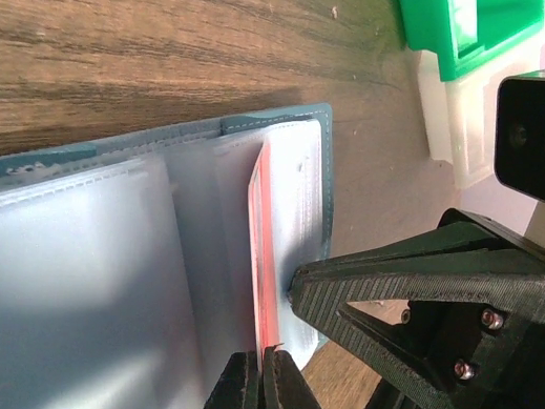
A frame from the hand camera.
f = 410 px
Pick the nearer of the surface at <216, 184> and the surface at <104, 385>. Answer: The surface at <104, 385>
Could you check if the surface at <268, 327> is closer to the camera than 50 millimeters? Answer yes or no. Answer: No
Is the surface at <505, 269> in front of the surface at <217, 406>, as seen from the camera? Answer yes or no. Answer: No
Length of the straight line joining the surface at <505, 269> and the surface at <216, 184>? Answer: Approx. 96 millimeters
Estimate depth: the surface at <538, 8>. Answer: Approx. 275 millimeters
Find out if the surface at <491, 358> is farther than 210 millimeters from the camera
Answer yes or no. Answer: No
